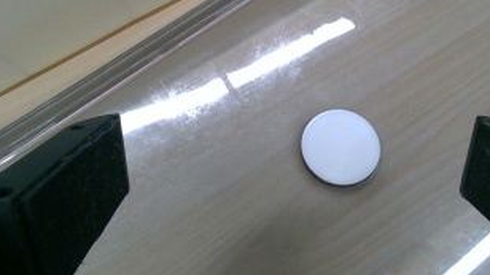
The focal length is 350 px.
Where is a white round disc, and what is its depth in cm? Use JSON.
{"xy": [339, 140], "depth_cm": 15.7}
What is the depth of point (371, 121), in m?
0.166
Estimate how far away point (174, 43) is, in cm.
18.0
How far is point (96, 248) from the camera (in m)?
0.146
